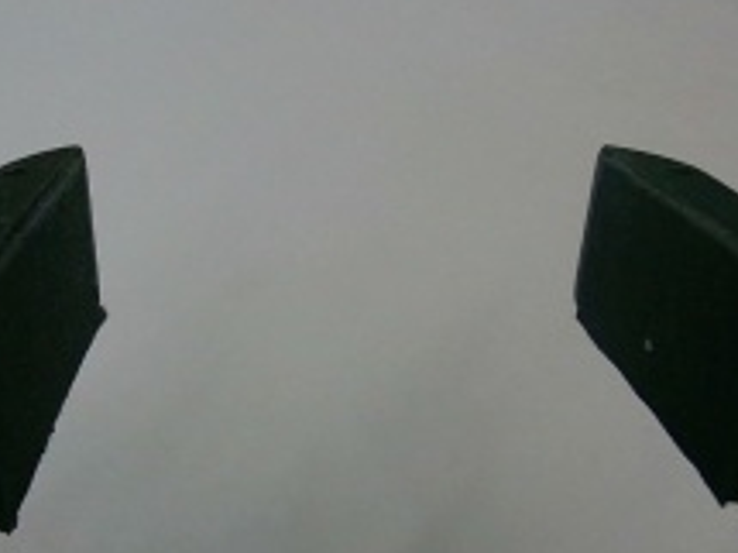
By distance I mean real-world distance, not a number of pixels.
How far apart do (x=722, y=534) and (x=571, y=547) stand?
0.108 ft

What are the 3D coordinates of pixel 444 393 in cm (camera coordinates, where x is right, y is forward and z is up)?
(1.8, 18.9, -2.9)

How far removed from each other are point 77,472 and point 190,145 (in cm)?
12.0

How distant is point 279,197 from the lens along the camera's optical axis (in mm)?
233

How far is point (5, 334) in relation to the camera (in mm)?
76

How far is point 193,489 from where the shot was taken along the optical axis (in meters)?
0.168

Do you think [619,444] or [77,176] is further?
[619,444]

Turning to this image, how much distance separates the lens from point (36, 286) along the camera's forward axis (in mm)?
84

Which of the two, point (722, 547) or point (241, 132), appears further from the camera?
point (241, 132)

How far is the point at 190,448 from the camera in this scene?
0.573 ft

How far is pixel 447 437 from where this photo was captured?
7.13 inches

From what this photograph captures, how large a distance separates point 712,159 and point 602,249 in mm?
174

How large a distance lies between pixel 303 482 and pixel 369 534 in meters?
0.018

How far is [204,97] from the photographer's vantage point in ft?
0.873

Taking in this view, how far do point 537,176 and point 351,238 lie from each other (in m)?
0.067

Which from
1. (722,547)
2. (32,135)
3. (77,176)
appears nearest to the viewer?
(77,176)

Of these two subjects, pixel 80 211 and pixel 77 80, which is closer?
pixel 80 211

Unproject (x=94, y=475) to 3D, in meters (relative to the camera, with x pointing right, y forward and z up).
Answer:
(-0.063, 0.168, -0.046)

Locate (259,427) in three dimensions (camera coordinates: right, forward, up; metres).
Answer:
(-0.027, 0.179, -0.036)

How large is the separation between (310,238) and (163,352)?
56mm

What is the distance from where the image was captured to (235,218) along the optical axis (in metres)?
0.226

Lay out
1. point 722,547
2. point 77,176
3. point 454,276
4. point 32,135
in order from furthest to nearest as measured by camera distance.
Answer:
point 32,135 > point 454,276 > point 722,547 > point 77,176

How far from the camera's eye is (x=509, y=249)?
224 millimetres
